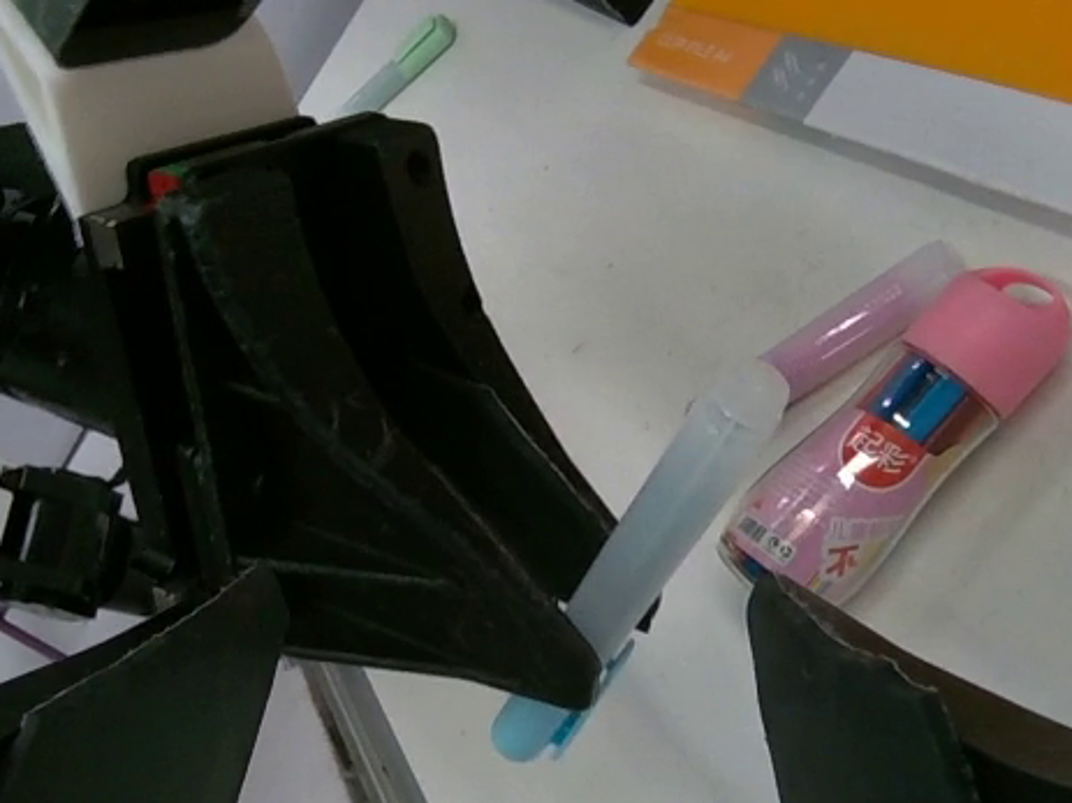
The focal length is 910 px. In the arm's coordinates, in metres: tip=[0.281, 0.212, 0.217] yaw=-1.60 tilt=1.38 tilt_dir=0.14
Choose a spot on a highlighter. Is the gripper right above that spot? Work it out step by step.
Highlighter: at (674, 528)
Where the gripper would land: (927, 746)
Gap right in the image ≈ 0.009 m (measured in the arm's xy plane; from this camera angle, the point appears left of the landing spot)
Gap up in the image ≈ 0.020 m
Image right, in the arm's axes = (cos(yaw), sin(yaw)) = (cos(-1.60), sin(-1.60)) = (-0.029, -1.000)
Image up, in the arm's axes = (-sin(yaw), cos(yaw)) = (1.000, -0.029)
Move = gap right × image right + gap up × image up = 0.009 × (-0.029, -1.000) + 0.020 × (1.000, -0.029) = (0.020, -0.010) m
Target = tip + move = (0.281, 0.212) + (0.020, -0.010) = (0.301, 0.202) m
Length of the move = √(0.020² + (-0.010)²) = 0.022 m
Lined up (within 0.02 m)? 0.022 ≥ 0.02, so no
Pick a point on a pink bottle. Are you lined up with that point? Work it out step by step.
Pink bottle: at (901, 443)
Where the gripper would land: (927, 746)
Gap right in the image ≈ 0.019 m (measured in the arm's xy plane; from this camera angle, the point appears left of the landing spot)
Gap up in the image ≈ 0.088 m
Image right, in the arm's axes = (cos(yaw), sin(yaw)) = (cos(-1.60), sin(-1.60)) = (-0.029, -1.000)
Image up, in the arm's axes = (-sin(yaw), cos(yaw)) = (1.000, -0.029)
Move = gap right × image right + gap up × image up = 0.019 × (-0.029, -1.000) + 0.088 × (1.000, -0.029) = (0.087, -0.022) m
Target = tip + move = (0.281, 0.212) + (0.087, -0.022) = (0.368, 0.190) m
Length of the move = √(0.087² + (-0.022)²) = 0.090 m
Lined up (within 0.02 m)? 0.090 ≥ 0.02, so no
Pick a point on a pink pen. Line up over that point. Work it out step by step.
Pink pen: at (843, 327)
Where the gripper would land: (927, 746)
Gap right in the image ≈ -0.001 m
Gap up in the image ≈ 0.152 m
Image right, in the arm's axes = (cos(yaw), sin(yaw)) = (cos(-1.60), sin(-1.60)) = (-0.029, -1.000)
Image up, in the arm's axes = (-sin(yaw), cos(yaw)) = (1.000, -0.029)
Move = gap right × image right + gap up × image up = -0.001 × (-0.029, -1.000) + 0.152 × (1.000, -0.029) = (0.152, -0.003) m
Target = tip + move = (0.281, 0.212) + (0.152, -0.003) = (0.433, 0.209) m
Length of the move = √(0.152² + (-0.003)²) = 0.152 m
Lined up before moving (within 0.02 m)? 0.152 ≥ 0.02, so no
